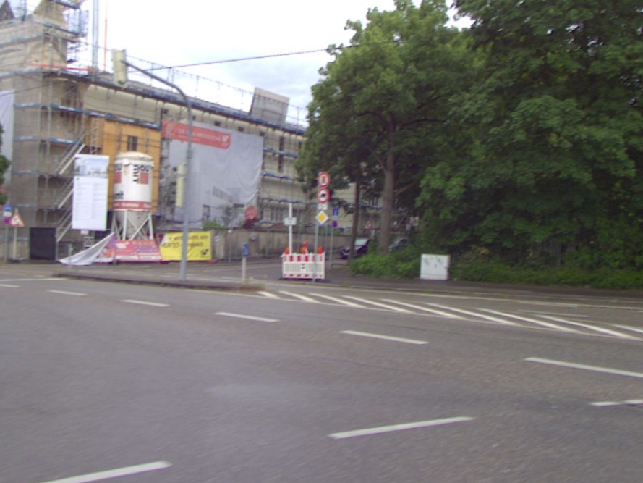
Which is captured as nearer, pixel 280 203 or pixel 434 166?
pixel 434 166

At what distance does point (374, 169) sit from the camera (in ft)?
137

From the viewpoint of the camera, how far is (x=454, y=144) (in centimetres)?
4089

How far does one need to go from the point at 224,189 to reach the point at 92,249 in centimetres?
1876

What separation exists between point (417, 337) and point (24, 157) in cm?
3914

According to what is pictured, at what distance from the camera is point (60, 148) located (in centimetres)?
4426

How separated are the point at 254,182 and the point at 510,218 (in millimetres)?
32783

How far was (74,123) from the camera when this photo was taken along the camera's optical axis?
44.7 metres

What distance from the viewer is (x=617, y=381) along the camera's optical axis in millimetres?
8267

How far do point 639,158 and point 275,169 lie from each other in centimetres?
3673

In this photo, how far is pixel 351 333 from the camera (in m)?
11.1

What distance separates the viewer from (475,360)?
928 cm

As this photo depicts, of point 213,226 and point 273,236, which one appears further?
point 273,236

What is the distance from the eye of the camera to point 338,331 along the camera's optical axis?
37.2 ft

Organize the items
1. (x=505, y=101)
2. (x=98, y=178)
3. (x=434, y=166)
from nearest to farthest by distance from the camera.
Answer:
1. (x=434, y=166)
2. (x=505, y=101)
3. (x=98, y=178)

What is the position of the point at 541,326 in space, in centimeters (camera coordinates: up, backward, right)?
(-142, -1316, 370)

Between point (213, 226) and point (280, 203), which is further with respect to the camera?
point (280, 203)

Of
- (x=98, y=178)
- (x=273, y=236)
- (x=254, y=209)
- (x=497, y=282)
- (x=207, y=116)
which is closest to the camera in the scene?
(x=497, y=282)

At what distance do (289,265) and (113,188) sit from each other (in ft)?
68.1

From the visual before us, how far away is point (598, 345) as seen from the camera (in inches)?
437

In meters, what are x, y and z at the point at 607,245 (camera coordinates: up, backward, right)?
(-0.19, -30.49, 10.97)

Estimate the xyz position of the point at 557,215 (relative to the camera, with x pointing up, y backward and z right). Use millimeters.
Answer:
(960, -29772, 8906)

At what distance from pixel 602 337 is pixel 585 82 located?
76.9 ft
